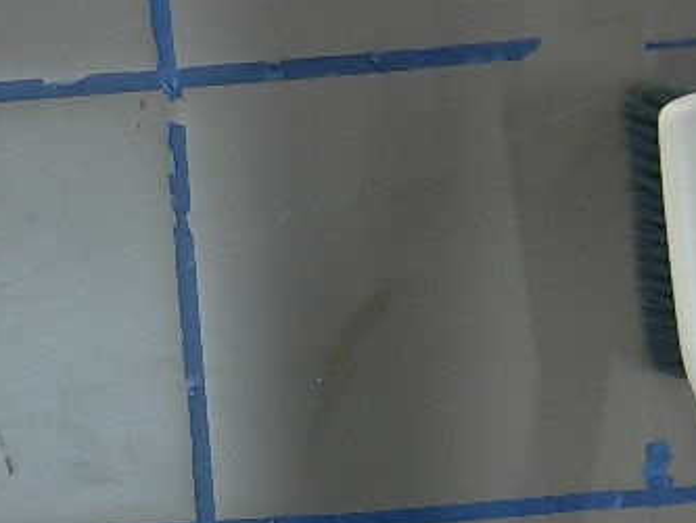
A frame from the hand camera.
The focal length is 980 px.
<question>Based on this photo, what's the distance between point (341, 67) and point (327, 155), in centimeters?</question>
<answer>About 4.3cm, straight-line.</answer>
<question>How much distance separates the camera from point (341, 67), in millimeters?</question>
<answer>486mm or so.</answer>
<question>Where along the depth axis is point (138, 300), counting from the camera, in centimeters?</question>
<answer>That's 49.7cm.</answer>
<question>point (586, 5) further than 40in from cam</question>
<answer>no</answer>
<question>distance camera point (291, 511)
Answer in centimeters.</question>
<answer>It's roughly 52.8cm from the lens.</answer>
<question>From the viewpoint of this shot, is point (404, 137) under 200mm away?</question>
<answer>no</answer>
